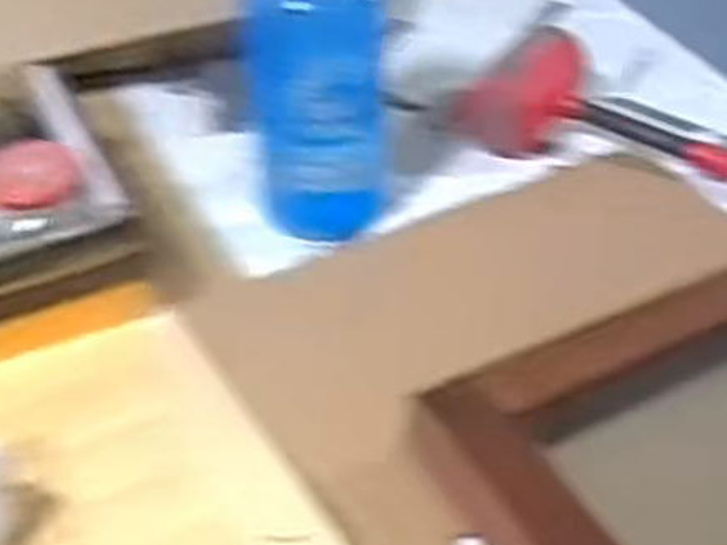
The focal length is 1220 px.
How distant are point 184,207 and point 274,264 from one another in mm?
98

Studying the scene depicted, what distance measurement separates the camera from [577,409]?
0.782 m

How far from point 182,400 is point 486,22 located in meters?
0.625

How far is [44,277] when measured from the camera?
0.845 m

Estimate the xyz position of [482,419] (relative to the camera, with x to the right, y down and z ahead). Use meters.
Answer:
(0.073, 0.089, 0.739)

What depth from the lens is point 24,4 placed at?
3.876 feet

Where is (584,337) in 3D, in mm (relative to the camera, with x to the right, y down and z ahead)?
(147, 43, 802)

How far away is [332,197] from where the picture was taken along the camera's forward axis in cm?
98.0

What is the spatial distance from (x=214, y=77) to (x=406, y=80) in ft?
0.615

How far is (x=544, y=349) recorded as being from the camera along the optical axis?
2.619ft

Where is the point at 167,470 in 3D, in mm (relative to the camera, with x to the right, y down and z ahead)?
(-118, 122, 788)

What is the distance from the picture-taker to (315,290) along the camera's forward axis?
36.70 inches

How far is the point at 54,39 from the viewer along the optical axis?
3.967 ft

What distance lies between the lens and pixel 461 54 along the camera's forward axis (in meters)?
1.224

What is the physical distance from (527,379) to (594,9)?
64.8 centimetres

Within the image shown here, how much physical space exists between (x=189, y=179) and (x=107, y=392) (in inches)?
11.43

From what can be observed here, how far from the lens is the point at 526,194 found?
102.7 cm
